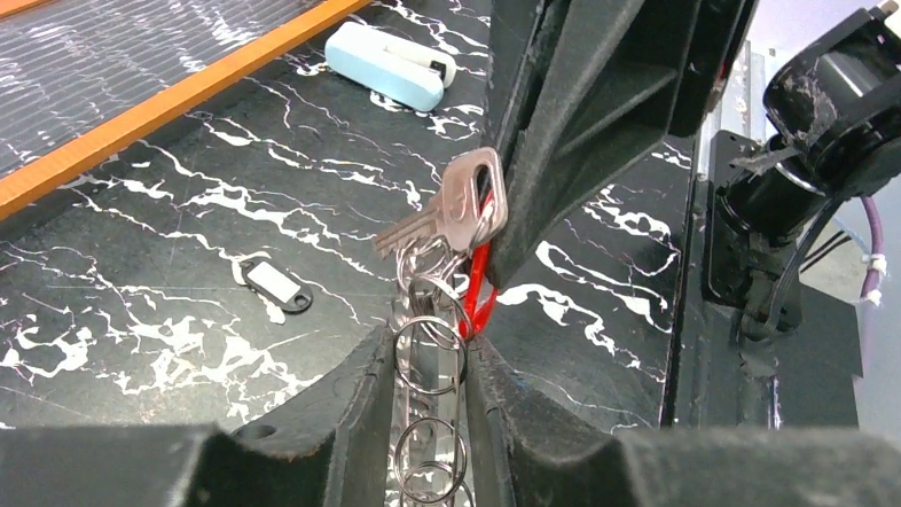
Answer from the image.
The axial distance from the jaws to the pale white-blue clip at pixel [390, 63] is 12.1 in.
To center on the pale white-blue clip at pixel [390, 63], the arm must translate left.
